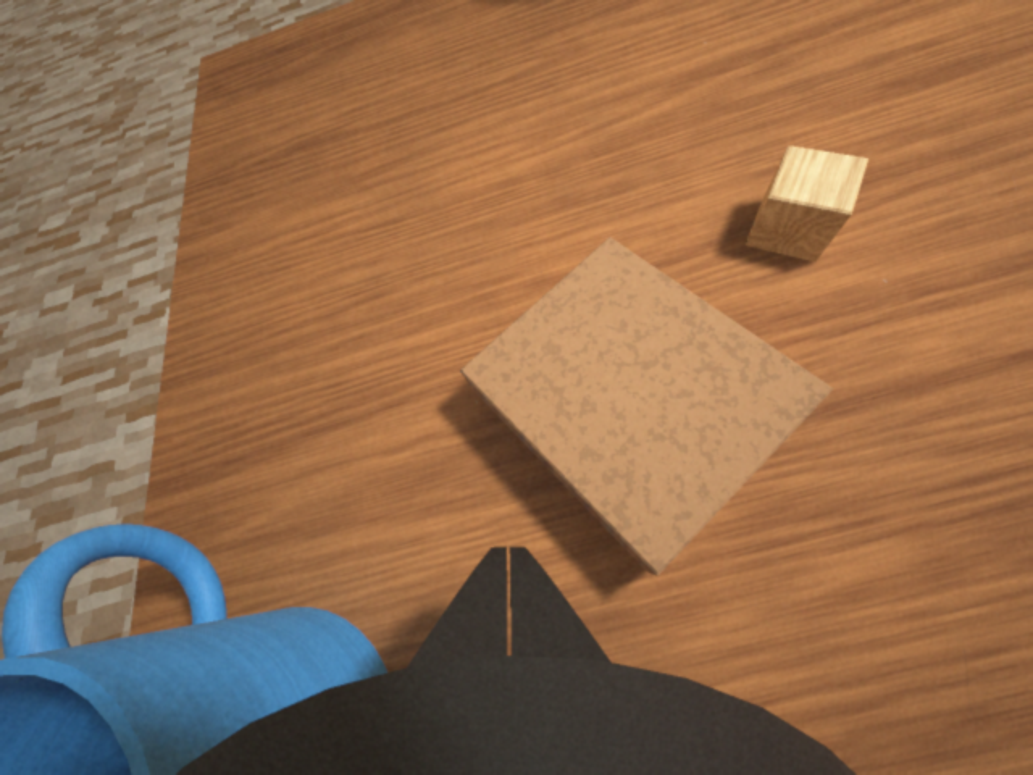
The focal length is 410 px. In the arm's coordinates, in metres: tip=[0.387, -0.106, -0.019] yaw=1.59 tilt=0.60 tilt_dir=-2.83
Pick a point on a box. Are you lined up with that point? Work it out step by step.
Box: at (641, 399)
Where the gripper would land, going straight down: (534, 552)
Gap right in the picture ≈ 0.043 m
Gap up in the picture ≈ 0.048 m
Picture right, in the arm's axes = (cos(yaw), sin(yaw)) = (cos(1.59), sin(1.59)) = (-0.019, 1.000)
Picture up, in the arm's axes = (-sin(yaw), cos(yaw)) = (-1.000, -0.019)
Move = gap right × picture right + gap up × picture up = 0.043 × (-0.019, 1.000) + 0.048 × (-1.000, -0.019) = (-0.049, 0.042) m
Goal = tip + move = (0.387, -0.106) + (-0.049, 0.042) = (0.338, -0.064) m
Length of the move = √((-0.049)² + 0.042²) = 0.065 m
Lined up (within 0.02 m)? 0.065 ≥ 0.02, so no
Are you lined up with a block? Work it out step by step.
Block: at (807, 202)
Where the gripper would land, going straight down: (534, 552)
Gap right in the picture ≈ 0.113 m
Gap up in the picture ≈ 0.123 m
Picture right, in the arm's axes = (cos(yaw), sin(yaw)) = (cos(1.59), sin(1.59)) = (-0.019, 1.000)
Picture up, in the arm's axes = (-sin(yaw), cos(yaw)) = (-1.000, -0.019)
Move = gap right × picture right + gap up × picture up = 0.113 × (-0.019, 1.000) + 0.123 × (-1.000, -0.019) = (-0.125, 0.111) m
Goal = tip + move = (0.387, -0.106) + (-0.125, 0.111) = (0.262, 0.005) m
Length of the move = √((-0.125)² + 0.111²) = 0.167 m
Lined up (within 0.02 m)? 0.167 ≥ 0.02, so no
